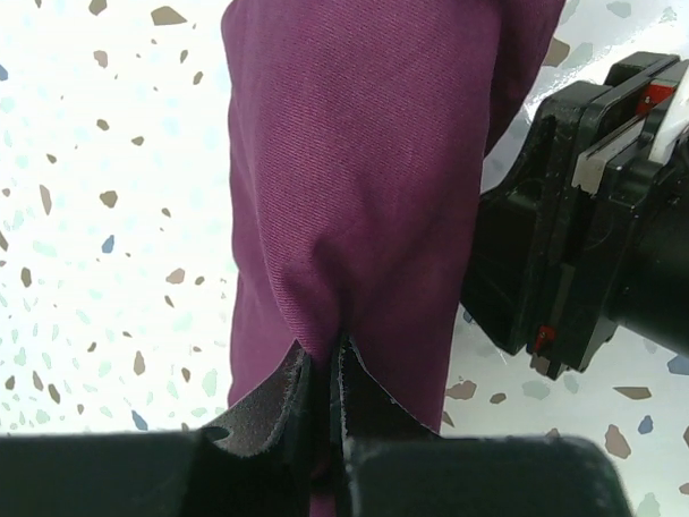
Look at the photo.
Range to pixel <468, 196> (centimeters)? 14.9 centimeters
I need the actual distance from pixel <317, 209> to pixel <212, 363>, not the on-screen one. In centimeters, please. 26.0 centimeters
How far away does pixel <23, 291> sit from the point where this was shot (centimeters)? 41.4 centimeters
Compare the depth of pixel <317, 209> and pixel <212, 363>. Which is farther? pixel <212, 363>
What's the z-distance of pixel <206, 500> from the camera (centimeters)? 3.3 centimeters
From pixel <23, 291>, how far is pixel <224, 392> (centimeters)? 23.0 centimeters
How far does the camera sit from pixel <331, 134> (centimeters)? 12.3 centimeters
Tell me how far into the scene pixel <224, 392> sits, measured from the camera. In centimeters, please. 34.5 centimeters
